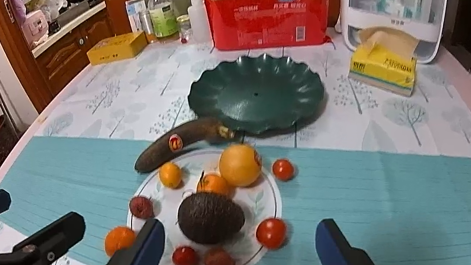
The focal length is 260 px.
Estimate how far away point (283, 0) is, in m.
0.513
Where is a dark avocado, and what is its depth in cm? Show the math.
Location: (208, 218)
Edges: (177, 215), (244, 222)
Apparent span = sqrt((244 - 177)^2 + (222 - 215)^2) = 67 px
Real span ≈ 7.2 cm
Depth = focal length * real span / apparent span = 260 * 7.2 / 67 = 27.9 cm
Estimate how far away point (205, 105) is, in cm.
46.0
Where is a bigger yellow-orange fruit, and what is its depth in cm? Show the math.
Location: (240, 162)
Edges: (218, 165), (261, 165)
Apparent span = 261 - 218 = 43 px
Real span ≈ 5.3 cm
Depth = focal length * real span / apparent span = 260 * 5.3 / 43 = 32.0 cm
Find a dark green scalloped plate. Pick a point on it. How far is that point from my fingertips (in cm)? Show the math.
Where the fingertips would meet: pixel (242, 225), depth ≈ 12.9 cm
Dark green scalloped plate: pixel (256, 95), depth ≈ 47.2 cm
Ahead = object depth - fingertip depth = 47.2 - 12.9 = 34.3 cm
Right of the fingertips ≈ 2.9 cm
Down from the fingertips ≈ -13.9 cm
Total distance = sqrt(ahead^2 + right^2 + down^2) = sqrt(34.3^2 + 2.9^2 + (-13.9)^2) = 37.1 cm
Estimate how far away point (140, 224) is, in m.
0.323
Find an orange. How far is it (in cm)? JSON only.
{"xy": [120, 238], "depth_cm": 27.1}
